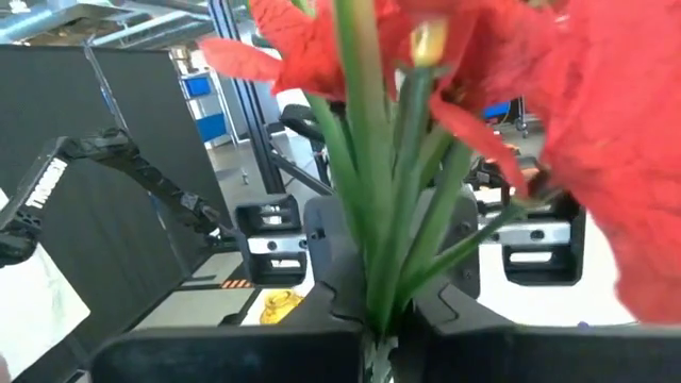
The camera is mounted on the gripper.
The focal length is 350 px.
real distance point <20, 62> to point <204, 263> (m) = 1.9
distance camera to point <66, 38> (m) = 4.0
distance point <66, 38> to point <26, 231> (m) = 4.8
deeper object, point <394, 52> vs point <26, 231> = point <26, 231>
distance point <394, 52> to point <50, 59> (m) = 2.6
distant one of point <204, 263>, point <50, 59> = point <204, 263>
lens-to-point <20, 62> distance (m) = 1.8
